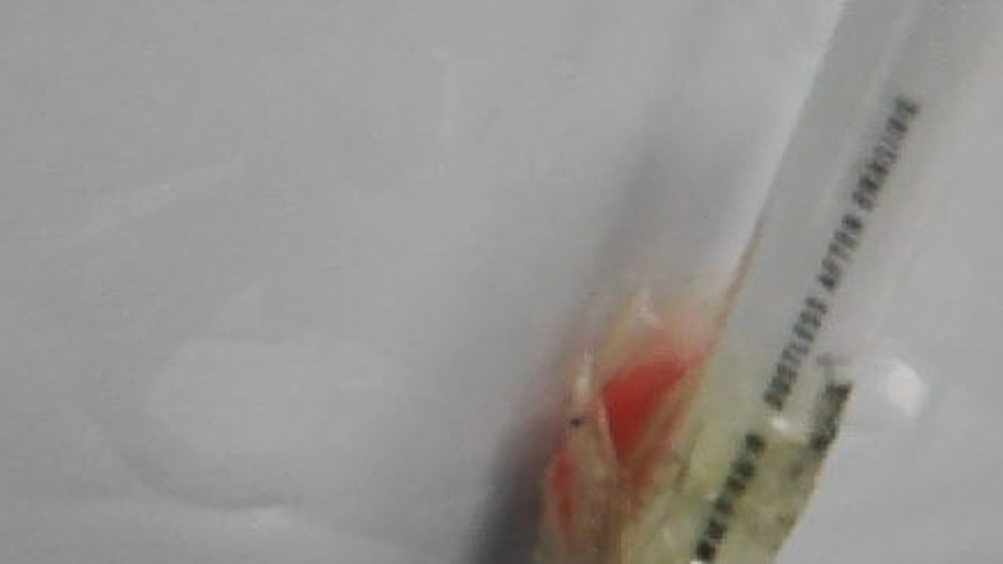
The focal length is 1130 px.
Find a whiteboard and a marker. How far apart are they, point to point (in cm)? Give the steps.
Whiteboard: at (279, 192), depth: about 9.5 cm
Marker: at (705, 422), depth: about 11.1 cm
Offset in the image plane: about 4.1 cm
Depth offset = 11.1 - 9.5 = 1.6 cm
Total distance = sqrt(offset in the image plane^2 + depth offset^2) = sqrt(4.1^2 + 1.6^2) = 4.4 cm
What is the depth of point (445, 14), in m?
0.094
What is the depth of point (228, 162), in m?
0.091
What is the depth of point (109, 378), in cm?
9.5
